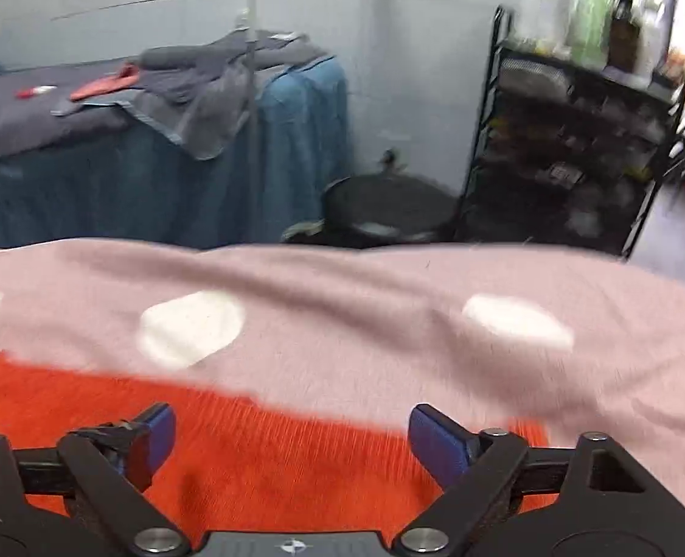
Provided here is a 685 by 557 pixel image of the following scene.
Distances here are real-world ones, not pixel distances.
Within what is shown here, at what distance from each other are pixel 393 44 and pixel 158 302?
1.067 meters

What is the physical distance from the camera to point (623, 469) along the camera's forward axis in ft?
0.228

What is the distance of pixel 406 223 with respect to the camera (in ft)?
2.943

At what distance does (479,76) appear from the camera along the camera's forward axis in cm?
106.6

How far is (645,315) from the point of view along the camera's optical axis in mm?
214

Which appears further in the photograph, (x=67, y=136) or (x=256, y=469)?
(x=67, y=136)

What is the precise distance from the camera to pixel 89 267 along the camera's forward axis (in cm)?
31.2

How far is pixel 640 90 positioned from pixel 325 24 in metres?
0.845

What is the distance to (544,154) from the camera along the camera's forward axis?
0.697 metres

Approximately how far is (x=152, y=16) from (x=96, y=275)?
132.2cm

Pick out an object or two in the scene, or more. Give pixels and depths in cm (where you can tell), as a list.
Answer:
- dark round stool (385, 204): 95.6 cm
- pink sheet (354, 301): 25.2 cm
- black wire shelf rack (567, 143)

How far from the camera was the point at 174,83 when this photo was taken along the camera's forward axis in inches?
25.57

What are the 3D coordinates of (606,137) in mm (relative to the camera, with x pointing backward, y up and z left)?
(-632, 233, -439)

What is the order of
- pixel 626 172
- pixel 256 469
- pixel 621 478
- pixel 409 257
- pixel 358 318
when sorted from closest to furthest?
pixel 621 478, pixel 256 469, pixel 358 318, pixel 409 257, pixel 626 172

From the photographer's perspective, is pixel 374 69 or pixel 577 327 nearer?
pixel 577 327

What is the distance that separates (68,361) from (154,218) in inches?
22.39

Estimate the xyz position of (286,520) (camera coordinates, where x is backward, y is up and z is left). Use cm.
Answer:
(-14.2, -8.5, 1.8)

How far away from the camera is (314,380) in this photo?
0.714ft
